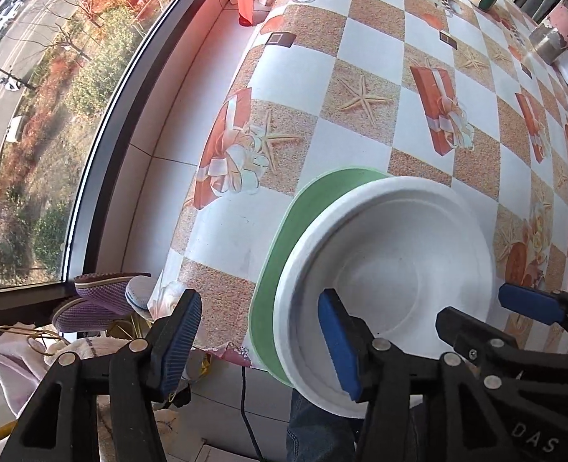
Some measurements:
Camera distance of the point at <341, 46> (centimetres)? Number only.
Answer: 17.3
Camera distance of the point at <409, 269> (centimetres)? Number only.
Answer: 15.0
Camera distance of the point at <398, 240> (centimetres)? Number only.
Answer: 14.2
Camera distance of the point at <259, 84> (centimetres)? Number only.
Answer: 17.0
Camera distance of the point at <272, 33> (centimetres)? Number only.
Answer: 17.4
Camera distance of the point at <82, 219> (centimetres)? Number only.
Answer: 51.6
